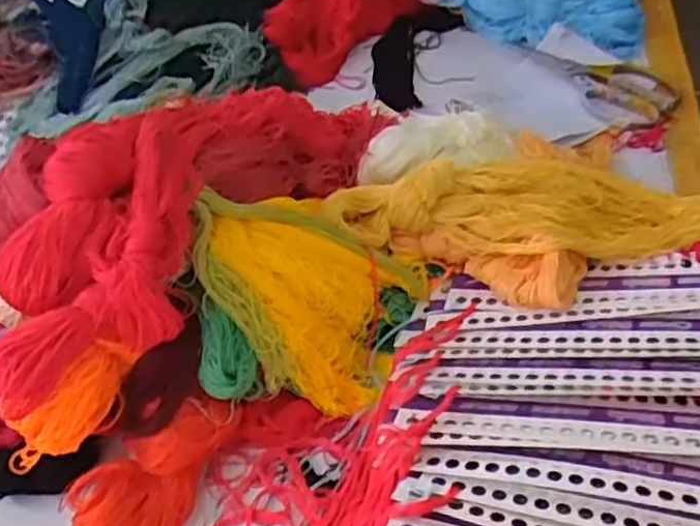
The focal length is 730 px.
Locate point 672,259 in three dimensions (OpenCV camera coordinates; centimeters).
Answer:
(28.7, -0.3, 63.8)

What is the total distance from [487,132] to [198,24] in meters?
0.466

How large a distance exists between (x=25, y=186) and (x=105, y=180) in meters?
0.063

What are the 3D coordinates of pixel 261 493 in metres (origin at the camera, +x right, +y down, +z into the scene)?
(-0.070, 0.184, 0.588)

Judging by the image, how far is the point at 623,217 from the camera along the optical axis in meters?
0.682

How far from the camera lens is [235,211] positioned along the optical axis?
618 millimetres

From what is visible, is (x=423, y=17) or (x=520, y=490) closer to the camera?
(x=520, y=490)

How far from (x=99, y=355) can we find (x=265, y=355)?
0.125m

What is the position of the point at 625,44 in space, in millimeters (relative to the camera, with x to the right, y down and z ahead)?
(356, -282, 925)

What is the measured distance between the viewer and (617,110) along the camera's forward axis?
832 mm

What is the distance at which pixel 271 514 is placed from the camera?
577 millimetres

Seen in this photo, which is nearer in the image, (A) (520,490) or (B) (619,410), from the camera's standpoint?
(A) (520,490)

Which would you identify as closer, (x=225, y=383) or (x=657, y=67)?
(x=225, y=383)

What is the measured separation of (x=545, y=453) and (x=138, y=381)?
0.320 metres

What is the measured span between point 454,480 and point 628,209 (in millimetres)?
341

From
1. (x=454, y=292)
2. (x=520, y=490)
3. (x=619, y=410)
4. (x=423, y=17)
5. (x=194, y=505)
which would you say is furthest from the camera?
(x=423, y=17)

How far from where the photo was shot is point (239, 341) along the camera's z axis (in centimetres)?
58.9

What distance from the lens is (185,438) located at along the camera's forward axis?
1.873ft

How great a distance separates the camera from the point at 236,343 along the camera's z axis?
58.6 cm

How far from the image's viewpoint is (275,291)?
0.604 metres

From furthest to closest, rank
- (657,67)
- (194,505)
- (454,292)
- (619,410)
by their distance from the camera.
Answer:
(657,67) → (454,292) → (194,505) → (619,410)

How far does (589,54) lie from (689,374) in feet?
1.736

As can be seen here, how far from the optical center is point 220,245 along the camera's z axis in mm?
602
